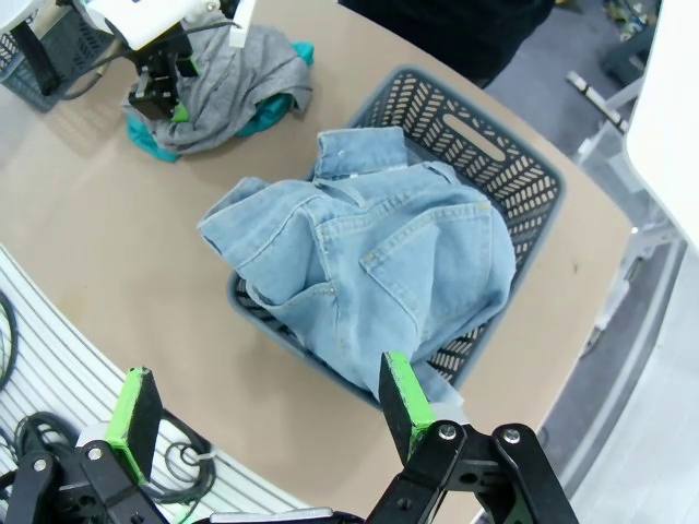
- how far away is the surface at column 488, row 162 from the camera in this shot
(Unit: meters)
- Approx. 0.430m
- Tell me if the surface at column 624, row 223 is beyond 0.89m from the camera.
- No
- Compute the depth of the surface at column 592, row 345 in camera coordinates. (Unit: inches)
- Approx. 55.0in
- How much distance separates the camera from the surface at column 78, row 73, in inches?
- Approx. 17.9in
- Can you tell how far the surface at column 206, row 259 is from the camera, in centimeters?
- Approx. 45.2cm
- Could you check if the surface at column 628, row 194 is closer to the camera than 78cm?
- No
